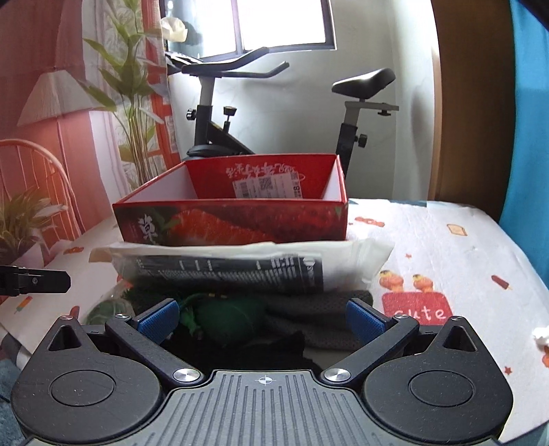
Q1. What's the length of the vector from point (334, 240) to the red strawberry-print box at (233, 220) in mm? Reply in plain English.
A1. roughly 107 millimetres

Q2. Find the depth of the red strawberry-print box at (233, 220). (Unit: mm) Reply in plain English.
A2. Somewhere near 270 millimetres.

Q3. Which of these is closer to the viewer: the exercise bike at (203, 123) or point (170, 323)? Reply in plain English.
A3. The closer one is point (170, 323).

